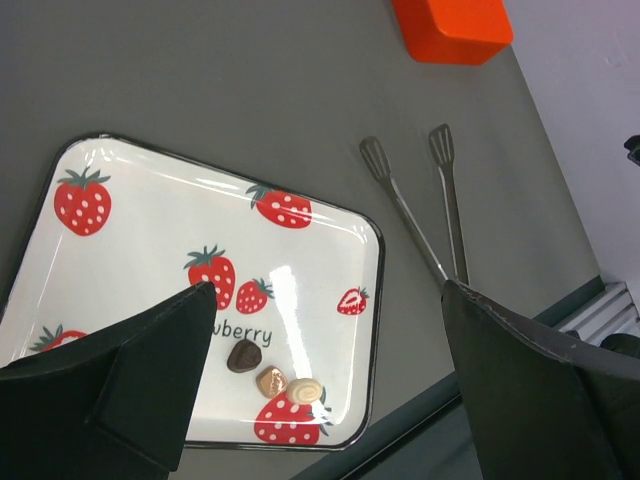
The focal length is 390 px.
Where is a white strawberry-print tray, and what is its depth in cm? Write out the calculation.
Position in the image: (150, 191)
Edge pixels: (25, 252), (374, 360)
Span in the image = √((374 − 25)² + (360 − 252)²) = 365 px
True span ≈ 35.4 cm
Depth = focal length × true span ÷ span in the image = 390 × 35.4 ÷ 365 = 37.8 cm
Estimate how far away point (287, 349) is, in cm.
41.2
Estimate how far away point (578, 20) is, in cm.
69.1
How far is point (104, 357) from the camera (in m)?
0.079
